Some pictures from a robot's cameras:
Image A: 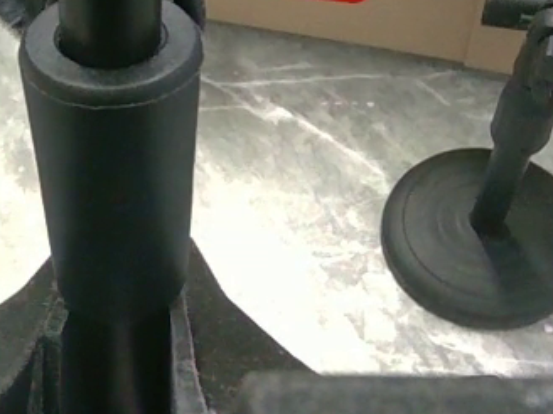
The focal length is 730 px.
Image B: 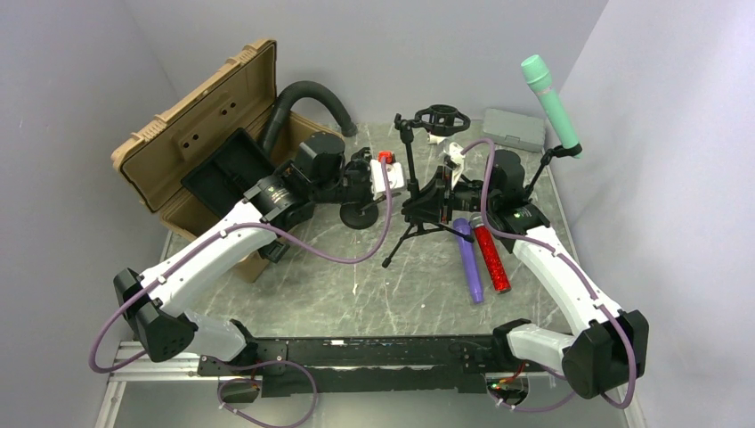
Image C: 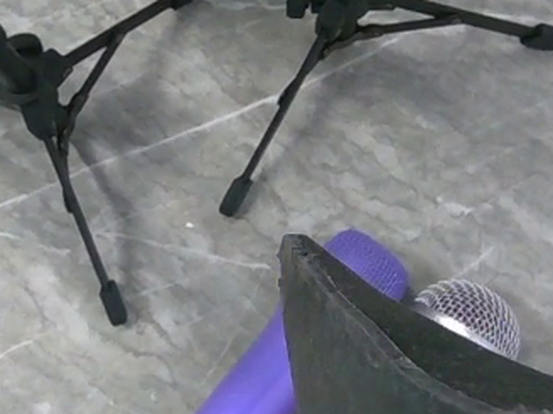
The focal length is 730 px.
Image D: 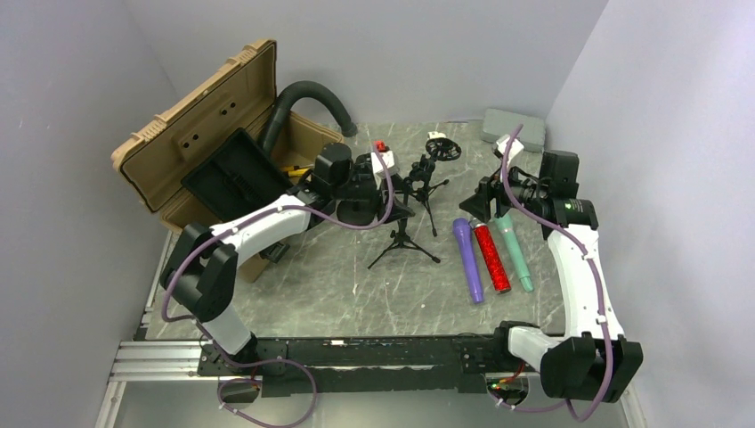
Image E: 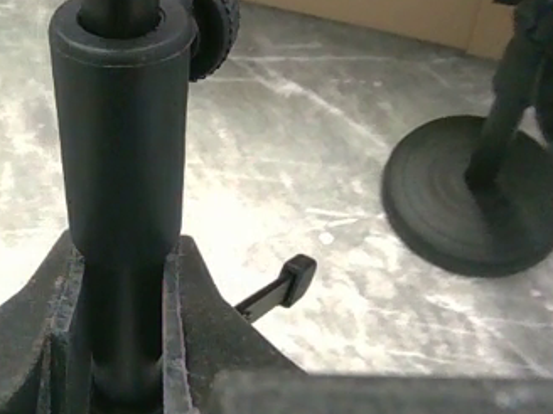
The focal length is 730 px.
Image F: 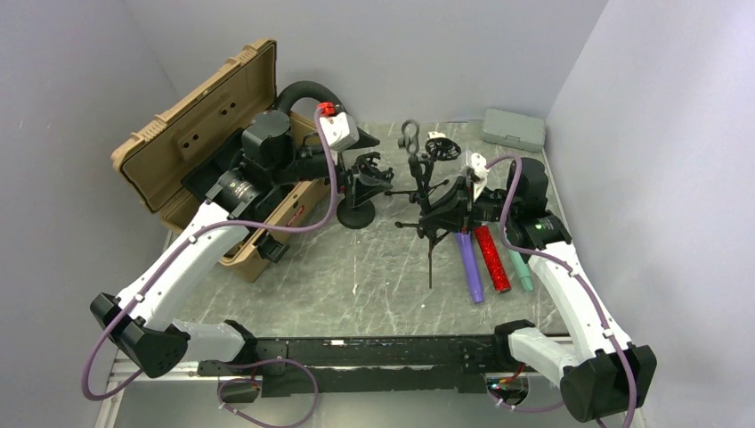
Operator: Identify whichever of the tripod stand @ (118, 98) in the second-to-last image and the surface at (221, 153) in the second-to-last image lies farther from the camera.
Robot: The surface at (221, 153) in the second-to-last image
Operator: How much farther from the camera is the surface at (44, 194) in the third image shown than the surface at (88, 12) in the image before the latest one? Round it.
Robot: 30 cm
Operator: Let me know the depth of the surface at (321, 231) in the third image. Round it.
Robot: About 39 cm
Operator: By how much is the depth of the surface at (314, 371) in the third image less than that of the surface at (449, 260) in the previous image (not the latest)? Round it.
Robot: 34 cm
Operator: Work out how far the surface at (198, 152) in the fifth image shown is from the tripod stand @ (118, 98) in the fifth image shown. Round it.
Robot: About 41 cm
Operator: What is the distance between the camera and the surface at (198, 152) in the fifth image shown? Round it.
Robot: About 50 cm
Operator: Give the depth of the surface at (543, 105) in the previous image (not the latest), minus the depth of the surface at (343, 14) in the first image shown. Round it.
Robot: -16 cm
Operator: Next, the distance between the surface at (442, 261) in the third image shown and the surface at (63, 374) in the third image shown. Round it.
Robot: About 20 cm
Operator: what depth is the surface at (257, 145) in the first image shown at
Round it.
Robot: About 49 cm
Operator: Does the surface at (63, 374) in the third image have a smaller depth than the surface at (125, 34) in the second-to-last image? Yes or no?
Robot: No
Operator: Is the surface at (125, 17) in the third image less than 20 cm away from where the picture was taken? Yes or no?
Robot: No
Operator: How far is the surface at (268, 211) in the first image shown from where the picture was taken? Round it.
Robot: About 46 cm
